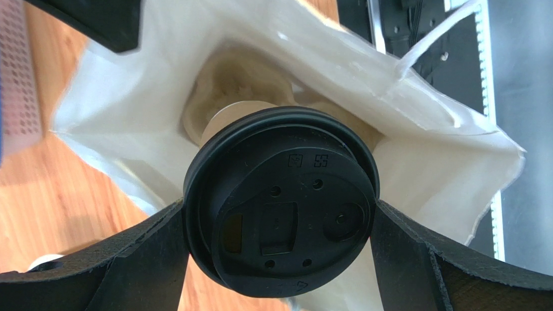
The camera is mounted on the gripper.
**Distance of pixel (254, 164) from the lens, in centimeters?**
11.5 cm

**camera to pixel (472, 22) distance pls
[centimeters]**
37.5 cm

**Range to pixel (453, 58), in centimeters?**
38.2 cm

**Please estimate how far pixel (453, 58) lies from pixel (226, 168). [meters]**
0.367 m

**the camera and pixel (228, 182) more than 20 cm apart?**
no

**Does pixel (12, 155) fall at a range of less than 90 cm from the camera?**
yes

